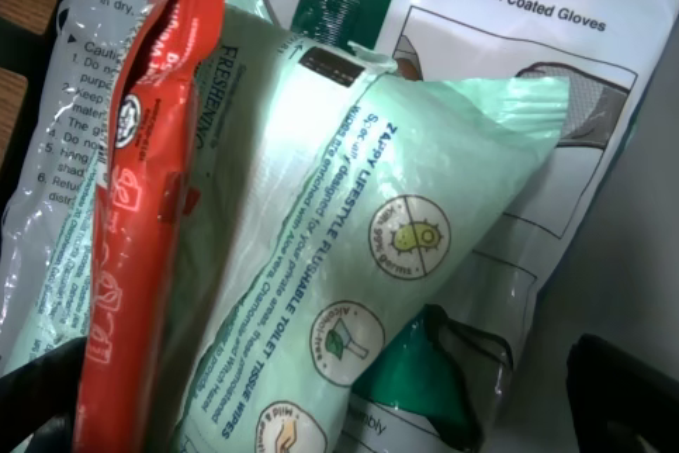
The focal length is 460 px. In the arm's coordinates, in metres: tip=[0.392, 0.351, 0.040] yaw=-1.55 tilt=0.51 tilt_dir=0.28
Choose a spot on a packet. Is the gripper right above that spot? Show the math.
Packet: pixel (354, 190)
Going straight down, the gripper lands at: (333, 362)
Error right in the image ≈ 0.007 m
Error up in the image ≈ 0.035 m
Image right, in the arm's axes = (cos(yaw), sin(yaw)) = (cos(-1.55), sin(-1.55)) = (0.021, -1.000)
Image up, in the arm's axes = (-sin(yaw), cos(yaw)) = (1.000, 0.021)
Move = error right × image right + error up × image up = 0.007 × (0.021, -1.000) + 0.035 × (1.000, 0.021) = (0.035, -0.006) m
Target = tip + move = (0.392, 0.351) + (0.035, -0.006) = (0.427, 0.345) m
Distance to move = √(0.035² + (-0.006)²) = 0.036 m
Lined up (within 0.02 m)? 0.036 ≥ 0.02, so no
